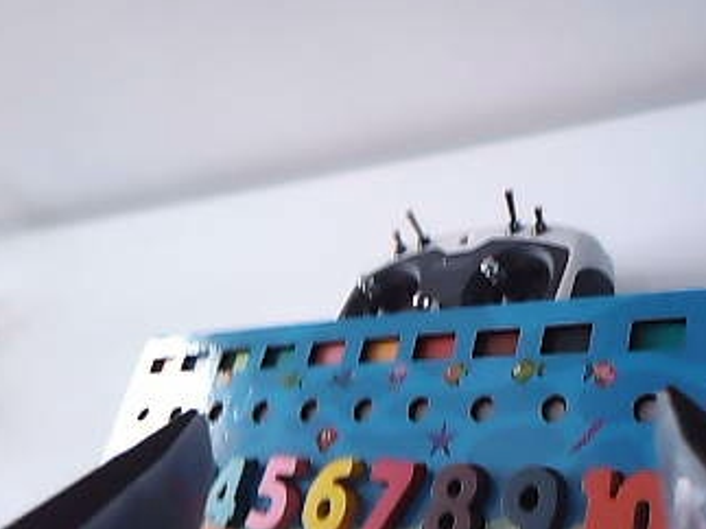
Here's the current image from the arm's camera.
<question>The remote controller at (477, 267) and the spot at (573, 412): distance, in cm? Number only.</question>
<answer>13.4</answer>
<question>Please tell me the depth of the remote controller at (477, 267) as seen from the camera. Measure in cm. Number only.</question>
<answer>52.6</answer>
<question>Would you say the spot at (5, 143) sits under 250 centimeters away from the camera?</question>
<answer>yep</answer>
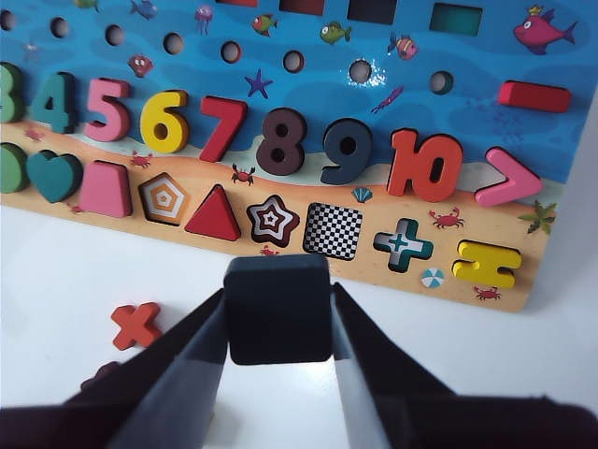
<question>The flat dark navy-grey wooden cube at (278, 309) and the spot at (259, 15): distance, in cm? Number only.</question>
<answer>19.1</answer>
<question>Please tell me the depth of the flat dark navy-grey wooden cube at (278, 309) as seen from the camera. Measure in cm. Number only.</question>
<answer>11.2</answer>
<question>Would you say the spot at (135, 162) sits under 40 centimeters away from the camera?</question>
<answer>yep</answer>
